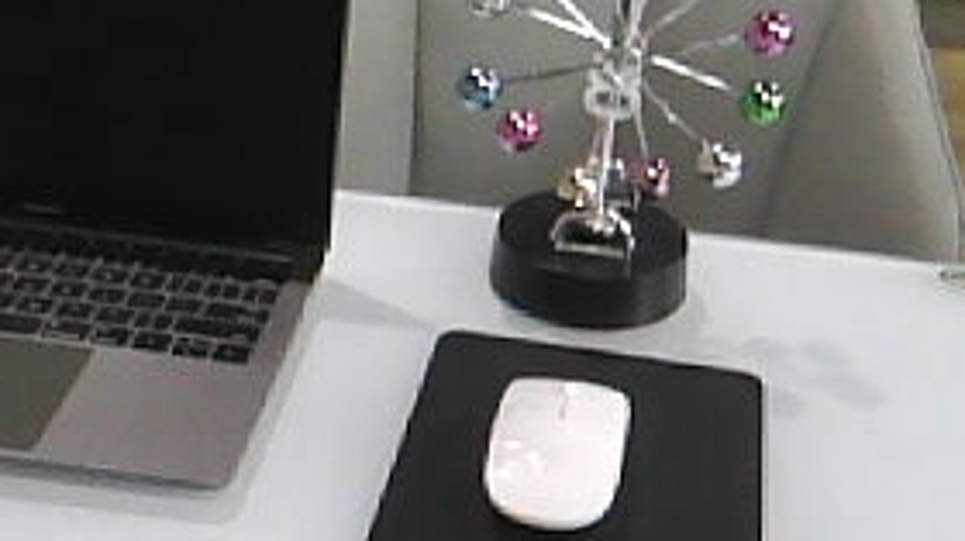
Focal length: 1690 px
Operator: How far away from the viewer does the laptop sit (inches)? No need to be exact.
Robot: ~35 inches
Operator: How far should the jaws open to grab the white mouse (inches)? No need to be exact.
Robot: ~2 inches
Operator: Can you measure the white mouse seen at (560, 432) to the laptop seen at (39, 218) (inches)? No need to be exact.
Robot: ~13 inches
